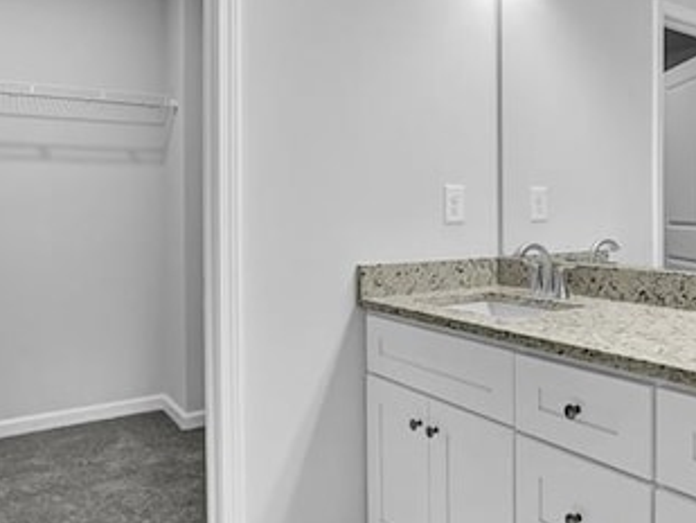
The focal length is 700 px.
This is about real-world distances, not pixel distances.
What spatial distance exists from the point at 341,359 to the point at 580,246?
0.84 meters

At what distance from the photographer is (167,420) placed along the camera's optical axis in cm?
400

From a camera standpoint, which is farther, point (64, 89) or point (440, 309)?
point (64, 89)

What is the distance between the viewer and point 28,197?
12.5 ft

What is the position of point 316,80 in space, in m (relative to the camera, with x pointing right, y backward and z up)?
(-0.08, -2.08, 0.54)

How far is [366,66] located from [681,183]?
101cm

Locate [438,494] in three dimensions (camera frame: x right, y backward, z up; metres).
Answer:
(0.24, -1.86, -0.61)

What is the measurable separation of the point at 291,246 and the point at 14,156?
227 centimetres

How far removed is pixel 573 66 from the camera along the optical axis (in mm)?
2200

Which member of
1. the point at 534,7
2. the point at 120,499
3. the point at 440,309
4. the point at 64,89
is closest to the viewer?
the point at 440,309

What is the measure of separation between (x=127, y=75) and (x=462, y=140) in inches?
92.0

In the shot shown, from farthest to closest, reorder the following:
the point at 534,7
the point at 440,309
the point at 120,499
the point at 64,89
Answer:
the point at 64,89 → the point at 120,499 → the point at 534,7 → the point at 440,309

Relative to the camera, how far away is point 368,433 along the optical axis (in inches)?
87.6

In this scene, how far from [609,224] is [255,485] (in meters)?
1.30

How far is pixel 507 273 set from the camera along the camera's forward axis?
7.85 ft

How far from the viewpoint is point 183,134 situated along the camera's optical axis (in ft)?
12.3

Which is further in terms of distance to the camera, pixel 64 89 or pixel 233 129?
pixel 64 89

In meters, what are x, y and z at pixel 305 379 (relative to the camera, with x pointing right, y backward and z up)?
(-0.11, -2.14, -0.34)

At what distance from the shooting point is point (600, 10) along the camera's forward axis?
6.82 ft

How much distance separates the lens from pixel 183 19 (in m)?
3.69

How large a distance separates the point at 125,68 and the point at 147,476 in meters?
2.11

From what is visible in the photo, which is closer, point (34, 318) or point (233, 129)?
point (233, 129)

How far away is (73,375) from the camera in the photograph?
3.97 meters
